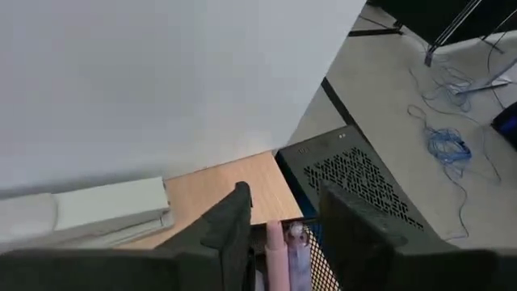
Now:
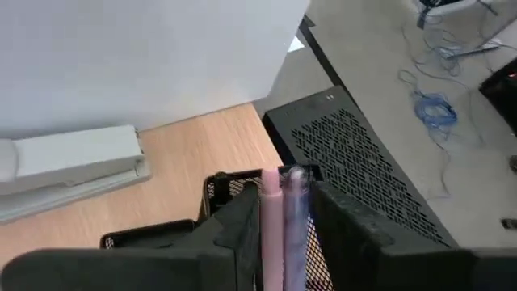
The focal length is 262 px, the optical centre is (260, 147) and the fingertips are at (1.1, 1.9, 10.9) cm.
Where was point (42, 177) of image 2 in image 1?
[75, 230]
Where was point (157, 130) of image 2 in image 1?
[182, 179]
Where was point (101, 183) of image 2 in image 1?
[127, 233]
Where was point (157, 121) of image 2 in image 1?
[183, 171]
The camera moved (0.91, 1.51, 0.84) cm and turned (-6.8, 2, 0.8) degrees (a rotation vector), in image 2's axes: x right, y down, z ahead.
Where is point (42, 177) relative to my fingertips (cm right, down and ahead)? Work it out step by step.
Match in image 1: (75, 230)
Lens distortion: small
Corrected for the turn = (75, 230) rotated by (6.8, -2, -0.8) degrees = (68, 201)
Parallax in x = 68 - 42 = 26 px
Pixels from centre = 68 - 260 = -192 px
Depth = (focal length * move right - pixels from centre * move ahead) / parallax = (262 * 0.91 - (-192) * 0.84) / 26 = (238.42 - (-161.28)) / 26 = 399.7 / 26 = 15.4 cm
Right of the camera ~ -13.0 cm
Down from the camera ~ 1.8 cm
From the fingertips = (right, down, depth) - fingertips = (-13.0, 1.8, 15.4) - (1.1, 1.9, 10.9) = (-14.1, -0.1, 4.5) cm
Would closing now pinch that exact spot? no
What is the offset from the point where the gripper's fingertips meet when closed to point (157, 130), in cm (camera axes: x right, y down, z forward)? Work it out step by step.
Match in image 1: (182, 179)
Lens distortion: small
Corrected for the turn = (182, 179) rotated by (6.8, -2, -0.8) degrees = (173, 149)
Parallax in y = 149 - 130 = 19 px
Pixels from centre = 149 - 147 = 2 px
Depth = (focal length * move down - pixels from centre * move ahead) / parallax = (262 * 1.51 - 2 * 0.84) / 19 = (395.62 - 1.68) / 19 = 393.94 / 19 = 20.7 cm
Right of the camera = (x - centre x) * depth / focal length = (157 - 260) * 20.7 / 262 = -8.1 cm
Down from the camera = (y - centre y) * depth / focal length = (130 - 147) * 20.7 / 262 = -1.3 cm
From the fingertips = (right, down, depth) - fingertips = (-8.1, -1.3, 20.7) - (1.1, 1.9, 10.9) = (-9.2, -3.2, 9.8) cm
Would closing now pinch that exact spot? no
